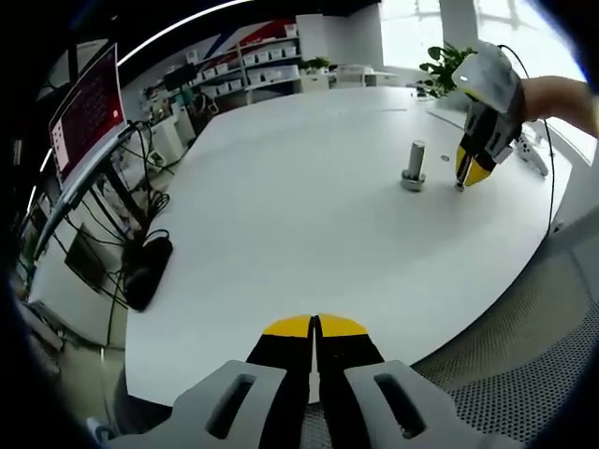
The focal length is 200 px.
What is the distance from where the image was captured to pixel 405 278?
166 mm

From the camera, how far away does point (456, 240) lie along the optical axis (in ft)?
0.598

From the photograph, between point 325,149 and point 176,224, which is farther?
point 325,149

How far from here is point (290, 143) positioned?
398 mm

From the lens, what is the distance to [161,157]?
1.803 metres

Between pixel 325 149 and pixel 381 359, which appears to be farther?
pixel 325 149

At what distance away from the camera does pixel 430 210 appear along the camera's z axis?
219mm

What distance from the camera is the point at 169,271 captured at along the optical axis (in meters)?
0.207

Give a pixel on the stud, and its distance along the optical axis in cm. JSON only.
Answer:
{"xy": [415, 165], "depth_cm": 22.3}

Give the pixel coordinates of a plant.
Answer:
(448, 66)

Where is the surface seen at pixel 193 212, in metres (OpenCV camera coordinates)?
(-0.190, -0.024, 0.281)

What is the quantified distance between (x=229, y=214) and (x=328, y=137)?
26.6cm

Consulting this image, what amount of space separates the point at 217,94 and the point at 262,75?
119.4cm

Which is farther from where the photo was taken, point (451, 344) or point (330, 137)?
point (330, 137)

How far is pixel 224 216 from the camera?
26.1cm

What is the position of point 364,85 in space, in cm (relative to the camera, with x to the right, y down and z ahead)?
(79.7, -209.3, 229.7)

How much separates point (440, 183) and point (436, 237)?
0.115 m

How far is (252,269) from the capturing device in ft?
0.645

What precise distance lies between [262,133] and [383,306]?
49.4cm
